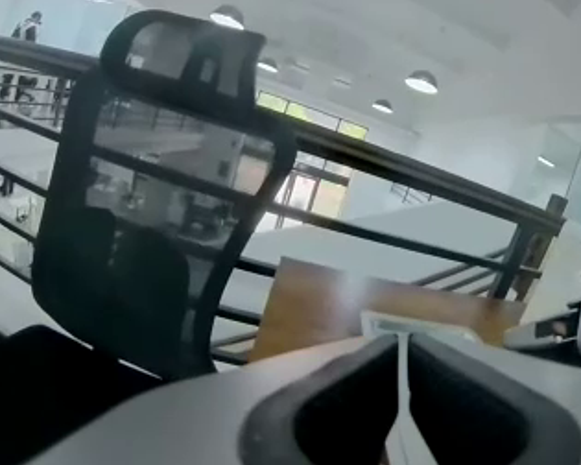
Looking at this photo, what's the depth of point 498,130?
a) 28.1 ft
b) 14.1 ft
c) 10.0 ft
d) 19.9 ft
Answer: c)
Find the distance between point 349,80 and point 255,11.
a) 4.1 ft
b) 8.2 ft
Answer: b)
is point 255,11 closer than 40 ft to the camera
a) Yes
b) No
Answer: a)
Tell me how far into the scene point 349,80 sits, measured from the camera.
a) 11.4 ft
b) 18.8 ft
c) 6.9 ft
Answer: b)
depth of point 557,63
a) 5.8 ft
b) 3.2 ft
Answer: a)
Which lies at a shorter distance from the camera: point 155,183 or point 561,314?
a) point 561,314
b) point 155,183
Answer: a)
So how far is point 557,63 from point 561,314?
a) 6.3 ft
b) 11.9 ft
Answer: b)
